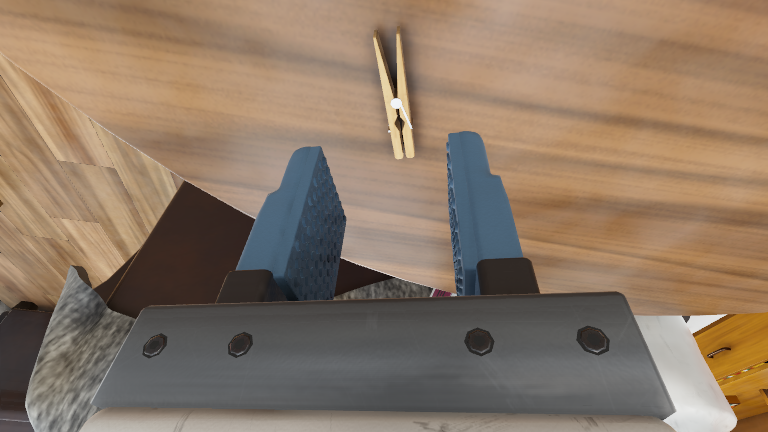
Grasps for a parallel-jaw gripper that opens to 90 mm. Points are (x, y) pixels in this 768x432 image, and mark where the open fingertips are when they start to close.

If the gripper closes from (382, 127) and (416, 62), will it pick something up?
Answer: No

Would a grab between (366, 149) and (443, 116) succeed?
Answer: Yes

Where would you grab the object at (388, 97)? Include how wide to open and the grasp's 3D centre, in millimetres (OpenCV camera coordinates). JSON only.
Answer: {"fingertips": [[366, 101], [429, 93]], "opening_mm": 35, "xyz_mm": [7, -65, 196]}

